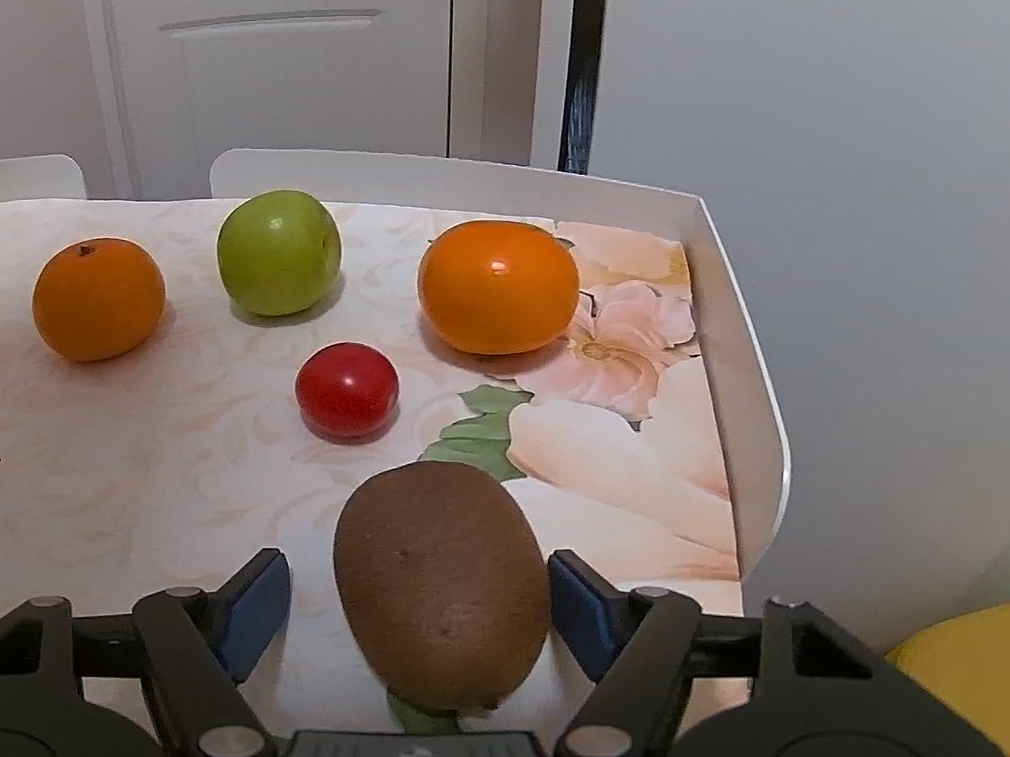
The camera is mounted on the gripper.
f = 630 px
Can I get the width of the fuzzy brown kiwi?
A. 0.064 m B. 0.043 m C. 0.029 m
B.
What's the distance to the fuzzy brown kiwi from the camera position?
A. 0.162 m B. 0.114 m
B.
